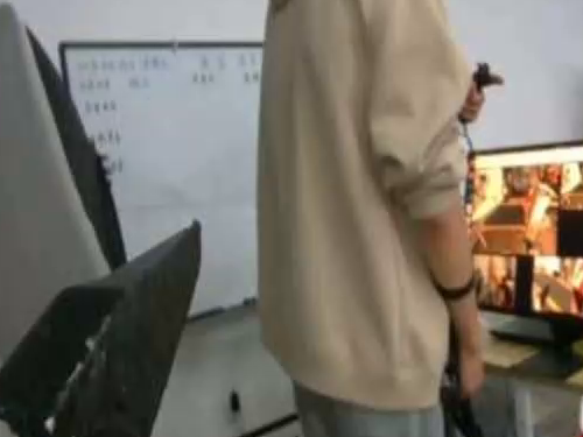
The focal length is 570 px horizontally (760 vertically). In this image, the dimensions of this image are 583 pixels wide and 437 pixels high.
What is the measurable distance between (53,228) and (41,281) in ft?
0.531

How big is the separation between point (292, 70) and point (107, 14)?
5.891ft

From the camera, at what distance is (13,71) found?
132.2 centimetres

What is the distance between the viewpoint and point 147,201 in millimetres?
2610

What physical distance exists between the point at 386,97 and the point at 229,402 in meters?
2.361

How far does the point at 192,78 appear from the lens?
2702 millimetres

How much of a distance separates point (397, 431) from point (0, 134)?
1027 millimetres

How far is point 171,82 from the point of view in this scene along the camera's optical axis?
8.722ft

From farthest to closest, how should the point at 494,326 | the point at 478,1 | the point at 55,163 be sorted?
the point at 478,1, the point at 494,326, the point at 55,163

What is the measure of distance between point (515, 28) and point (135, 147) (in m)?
2.839

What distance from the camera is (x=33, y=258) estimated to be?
5.121ft

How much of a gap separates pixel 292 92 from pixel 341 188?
0.547 feet

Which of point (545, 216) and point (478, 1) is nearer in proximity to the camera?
point (545, 216)

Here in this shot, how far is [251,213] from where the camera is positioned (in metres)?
2.861

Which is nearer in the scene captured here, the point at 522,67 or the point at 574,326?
the point at 574,326

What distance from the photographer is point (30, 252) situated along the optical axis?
1549 mm

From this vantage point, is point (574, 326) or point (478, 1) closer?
point (574, 326)

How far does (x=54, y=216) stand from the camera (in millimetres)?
1466

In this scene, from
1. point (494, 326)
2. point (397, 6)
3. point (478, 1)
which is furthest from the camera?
point (478, 1)

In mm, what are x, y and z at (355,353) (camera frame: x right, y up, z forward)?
(120, -187, 1029)

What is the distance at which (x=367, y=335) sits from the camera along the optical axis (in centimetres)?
102.2

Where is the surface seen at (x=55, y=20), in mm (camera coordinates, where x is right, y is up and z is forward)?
(-954, 607, 2525)

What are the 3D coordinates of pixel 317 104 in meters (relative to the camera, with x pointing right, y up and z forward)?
(0.051, 0.151, 1.021)
